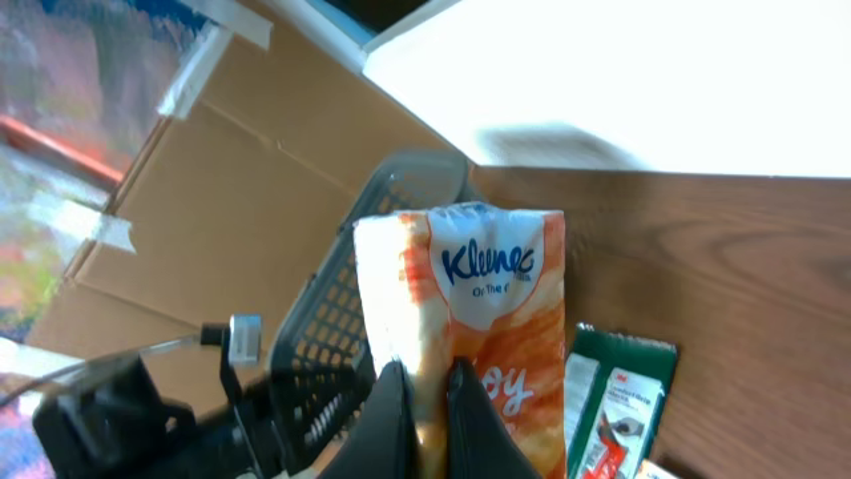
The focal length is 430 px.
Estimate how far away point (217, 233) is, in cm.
82.6
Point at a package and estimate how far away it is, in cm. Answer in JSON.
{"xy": [459, 261], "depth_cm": 8.7}
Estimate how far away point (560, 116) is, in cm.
64.8
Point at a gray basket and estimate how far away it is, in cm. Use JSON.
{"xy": [418, 180], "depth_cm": 69.7}
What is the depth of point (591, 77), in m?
0.527
